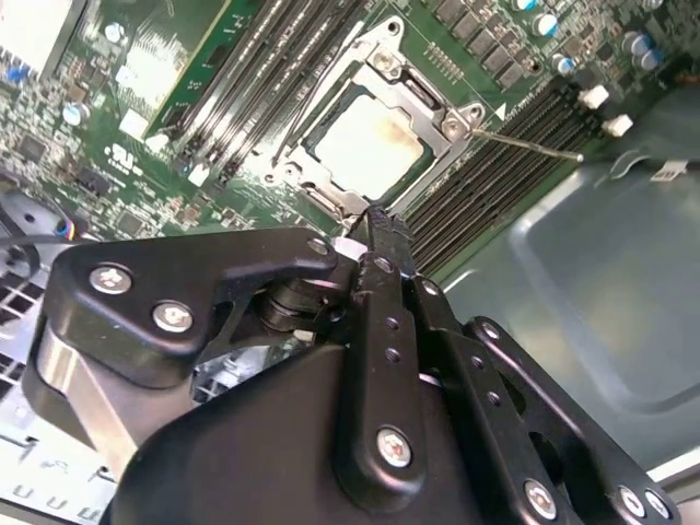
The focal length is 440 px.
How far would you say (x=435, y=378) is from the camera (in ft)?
0.308

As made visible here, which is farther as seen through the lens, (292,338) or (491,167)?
(491,167)

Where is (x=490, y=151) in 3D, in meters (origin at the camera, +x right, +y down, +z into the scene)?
(0.073, -0.056, 0.221)

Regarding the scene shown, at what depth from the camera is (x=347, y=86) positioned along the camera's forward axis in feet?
0.660

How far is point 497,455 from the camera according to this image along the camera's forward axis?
0.227ft

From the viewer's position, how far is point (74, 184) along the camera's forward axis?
23.1 cm

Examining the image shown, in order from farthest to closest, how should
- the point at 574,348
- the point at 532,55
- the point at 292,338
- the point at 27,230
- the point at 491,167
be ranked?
the point at 27,230, the point at 491,167, the point at 532,55, the point at 574,348, the point at 292,338

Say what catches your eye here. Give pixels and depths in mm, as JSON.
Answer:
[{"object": "thin metal lever rod", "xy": [529, 147], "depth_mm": 219}, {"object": "silvery cpu cover", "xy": [421, 94], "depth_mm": 203}]

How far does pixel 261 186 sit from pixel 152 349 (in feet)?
0.581

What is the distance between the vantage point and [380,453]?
0.060 meters

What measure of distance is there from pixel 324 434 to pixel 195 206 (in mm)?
197

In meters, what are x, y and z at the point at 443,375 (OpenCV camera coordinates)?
(0.020, 0.025, 0.093)

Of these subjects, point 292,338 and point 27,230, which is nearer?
point 292,338

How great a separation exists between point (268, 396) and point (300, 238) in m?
0.051

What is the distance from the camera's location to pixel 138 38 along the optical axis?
0.193 m

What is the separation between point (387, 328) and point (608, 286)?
133 millimetres

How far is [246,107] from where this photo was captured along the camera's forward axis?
0.685 feet

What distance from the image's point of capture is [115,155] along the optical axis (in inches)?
8.76
